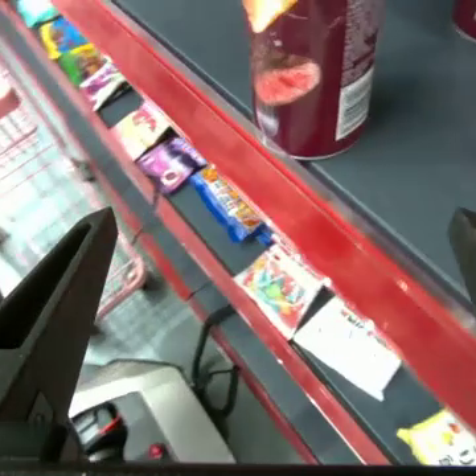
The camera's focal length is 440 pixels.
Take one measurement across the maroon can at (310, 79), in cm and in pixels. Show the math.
Actual size ≈ 5.7 cm
Endpoints: (253, 79), (372, 79)
Size in the image = 372 − 253 = 119 px
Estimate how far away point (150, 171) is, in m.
0.801
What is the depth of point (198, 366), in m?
1.077
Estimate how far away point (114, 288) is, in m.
1.200
